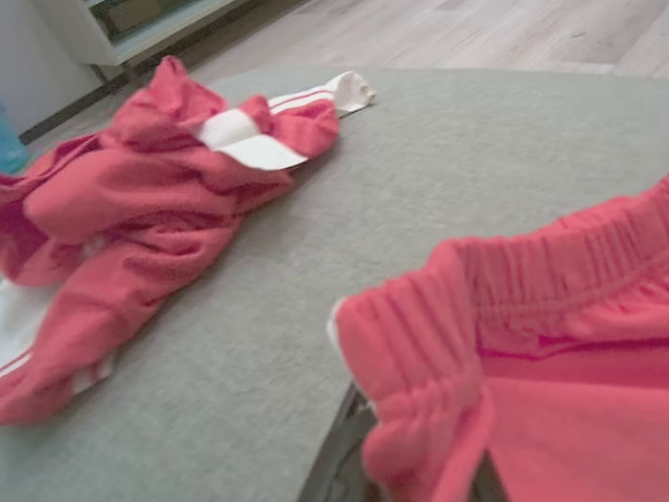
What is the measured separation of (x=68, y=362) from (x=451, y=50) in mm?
1350

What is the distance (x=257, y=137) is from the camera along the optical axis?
0.233 metres

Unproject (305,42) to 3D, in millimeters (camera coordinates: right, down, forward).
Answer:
(-96, -731, 1783)

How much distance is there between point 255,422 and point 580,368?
0.101 metres

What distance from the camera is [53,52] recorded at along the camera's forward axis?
1.936 meters

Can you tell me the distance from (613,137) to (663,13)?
4.007 ft

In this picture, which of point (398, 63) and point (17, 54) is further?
point (17, 54)

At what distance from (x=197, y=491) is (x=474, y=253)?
11.0 cm

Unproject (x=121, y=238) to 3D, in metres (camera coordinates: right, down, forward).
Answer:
(-0.088, -0.004, 0.211)

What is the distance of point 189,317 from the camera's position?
0.203m

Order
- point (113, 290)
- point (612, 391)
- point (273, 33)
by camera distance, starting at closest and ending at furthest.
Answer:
point (612, 391) → point (113, 290) → point (273, 33)

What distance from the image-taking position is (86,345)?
0.189m

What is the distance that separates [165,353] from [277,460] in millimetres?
77

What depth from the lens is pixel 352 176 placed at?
0.805 ft

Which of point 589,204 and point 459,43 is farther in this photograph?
point 459,43

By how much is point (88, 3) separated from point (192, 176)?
6.042 ft

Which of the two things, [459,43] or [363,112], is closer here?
[363,112]

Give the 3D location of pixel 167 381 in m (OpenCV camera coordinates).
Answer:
(-0.062, 0.049, 0.181)

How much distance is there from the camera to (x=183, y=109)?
29.7 cm

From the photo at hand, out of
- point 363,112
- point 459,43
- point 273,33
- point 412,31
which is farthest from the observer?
point 273,33

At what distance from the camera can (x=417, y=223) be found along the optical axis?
196 millimetres

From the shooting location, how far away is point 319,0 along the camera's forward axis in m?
2.155

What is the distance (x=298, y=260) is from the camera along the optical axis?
8.09 inches
